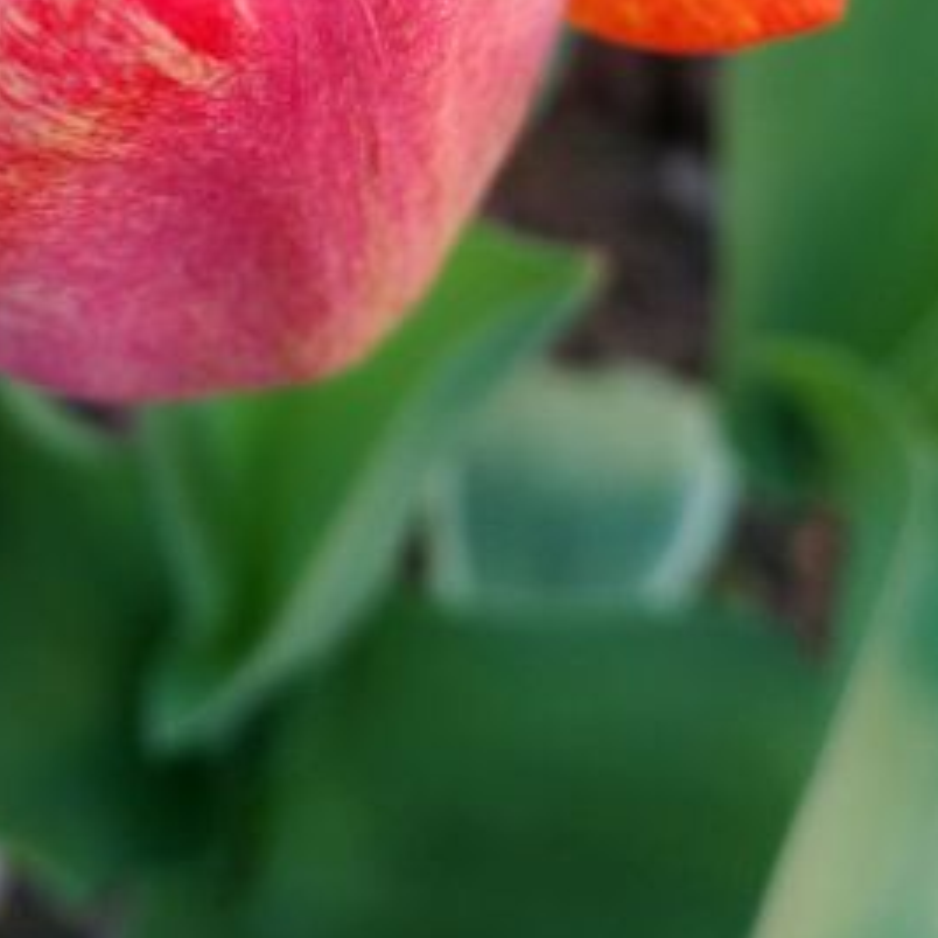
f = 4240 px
farther item, the outer petal at pixel [208, 75] vs the broad green leaf at pixel [509, 817] = broad green leaf
